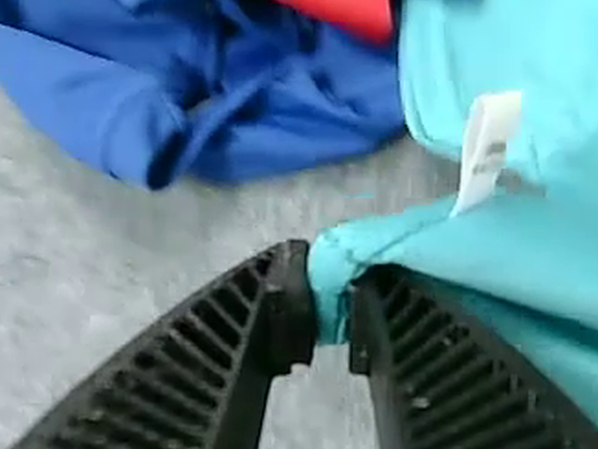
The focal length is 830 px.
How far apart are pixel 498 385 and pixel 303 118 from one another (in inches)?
9.10

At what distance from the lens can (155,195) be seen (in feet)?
1.131

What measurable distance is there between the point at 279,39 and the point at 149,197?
8.4 cm

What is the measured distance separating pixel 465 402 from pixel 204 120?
0.232 metres

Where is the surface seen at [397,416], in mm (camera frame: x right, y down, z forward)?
(11, 22, 97)

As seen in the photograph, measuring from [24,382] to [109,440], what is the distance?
261 mm

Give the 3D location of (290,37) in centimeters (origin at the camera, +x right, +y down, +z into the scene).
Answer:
(-0.4, -7.4, 32.4)

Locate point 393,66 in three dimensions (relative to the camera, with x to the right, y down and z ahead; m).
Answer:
(0.037, -0.062, 0.322)

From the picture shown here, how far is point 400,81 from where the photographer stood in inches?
12.33

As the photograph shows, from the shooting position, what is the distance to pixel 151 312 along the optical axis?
1.097 feet

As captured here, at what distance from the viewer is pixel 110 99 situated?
30.1 cm

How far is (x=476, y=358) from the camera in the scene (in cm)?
10.4

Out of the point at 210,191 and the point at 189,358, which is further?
the point at 210,191

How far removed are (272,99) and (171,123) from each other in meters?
0.043

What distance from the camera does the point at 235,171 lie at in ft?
1.088

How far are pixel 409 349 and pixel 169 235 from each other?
24.0cm

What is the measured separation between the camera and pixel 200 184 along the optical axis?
34.2cm

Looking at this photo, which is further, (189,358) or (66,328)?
(66,328)

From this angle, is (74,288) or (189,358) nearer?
(189,358)

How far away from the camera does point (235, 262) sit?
0.332 metres

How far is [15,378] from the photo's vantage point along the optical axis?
1.111 feet
